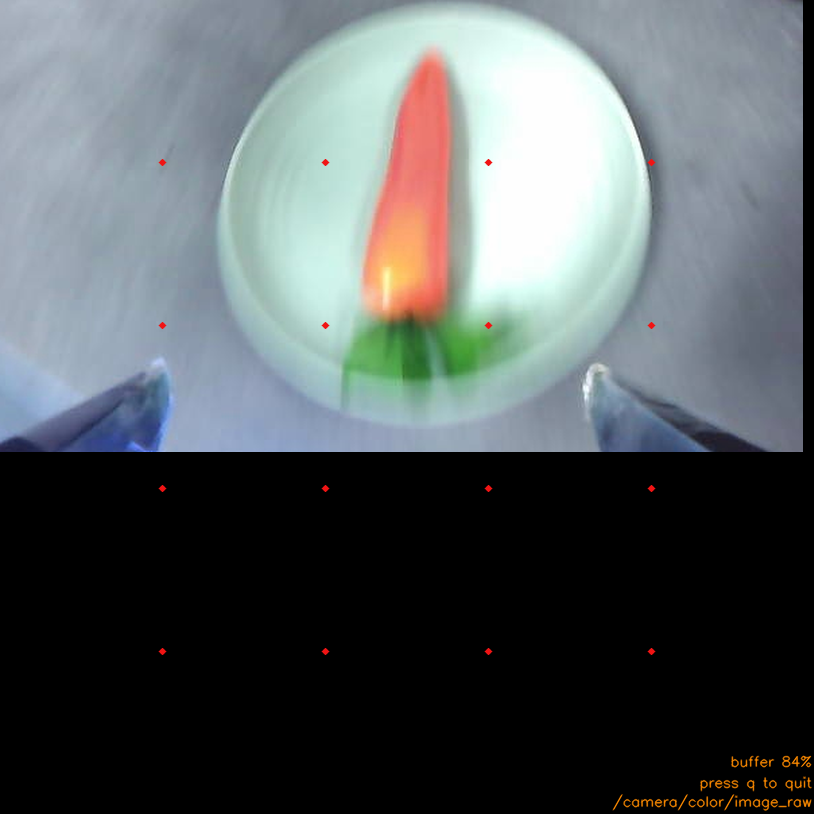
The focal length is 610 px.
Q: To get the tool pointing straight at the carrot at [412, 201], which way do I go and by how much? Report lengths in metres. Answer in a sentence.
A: For the TCP to aim directly at the carrot at [412, 201], the required in-plane correction is 0.014 m to the right and 0.000 m up.
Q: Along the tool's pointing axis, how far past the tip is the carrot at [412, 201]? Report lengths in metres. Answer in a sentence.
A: Ignoring sideways offset, the carrot at [412, 201] is ahead of the fingertips along the tool axis by 0.150 m.
